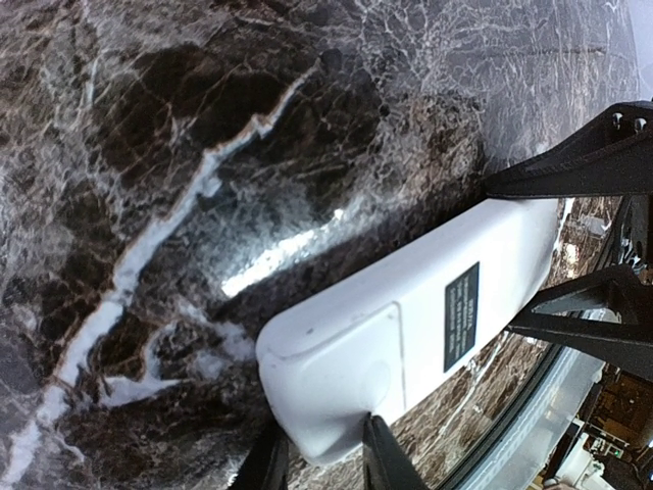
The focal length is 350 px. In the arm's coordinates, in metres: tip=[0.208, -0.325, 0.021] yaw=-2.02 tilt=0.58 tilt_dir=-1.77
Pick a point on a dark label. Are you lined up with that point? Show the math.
Dark label: pixel (461, 293)
Where the gripper would land: (326, 431)
Gap right in the image ≈ 0.043 m
Gap up in the image ≈ 0.036 m
Image right, in the arm's axes = (cos(yaw), sin(yaw)) = (cos(-2.02), sin(-2.02)) = (-0.434, -0.901)
Image up, in the arm's axes = (-sin(yaw), cos(yaw)) = (0.901, -0.434)
Move = gap right × image right + gap up × image up = 0.043 × (-0.434, -0.901) + 0.036 × (0.901, -0.434) = (0.014, -0.054) m
Goal = tip + move = (0.208, -0.325) + (0.014, -0.054) = (0.222, -0.379) m
Length of the move = √(0.014² + (-0.054)²) = 0.056 m
Lined up (within 0.02 m)? 0.056 ≥ 0.02, so no
